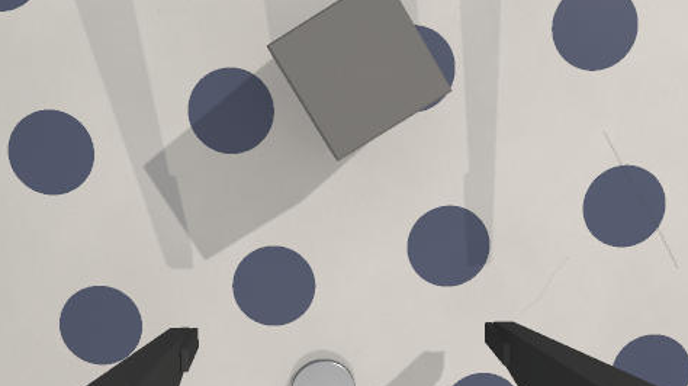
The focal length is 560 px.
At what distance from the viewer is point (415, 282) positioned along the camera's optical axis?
0.524 ft

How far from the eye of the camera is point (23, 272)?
15.1cm

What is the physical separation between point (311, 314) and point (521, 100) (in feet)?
0.269

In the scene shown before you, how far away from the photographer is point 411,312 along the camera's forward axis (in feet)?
0.528

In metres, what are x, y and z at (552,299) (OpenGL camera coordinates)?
(0.058, -0.030, -0.163)

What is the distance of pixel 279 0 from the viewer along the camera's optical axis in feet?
0.478

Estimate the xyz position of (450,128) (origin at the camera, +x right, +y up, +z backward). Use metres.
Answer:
(0.029, 0.018, -0.154)

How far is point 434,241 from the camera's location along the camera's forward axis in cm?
15.8

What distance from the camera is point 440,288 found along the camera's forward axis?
161mm

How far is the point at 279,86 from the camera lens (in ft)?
0.489

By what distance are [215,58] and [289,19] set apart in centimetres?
2.2

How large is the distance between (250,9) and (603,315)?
0.425 ft

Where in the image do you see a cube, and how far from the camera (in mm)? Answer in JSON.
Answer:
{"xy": [359, 67], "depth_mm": 121}

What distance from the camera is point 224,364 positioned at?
0.523 feet
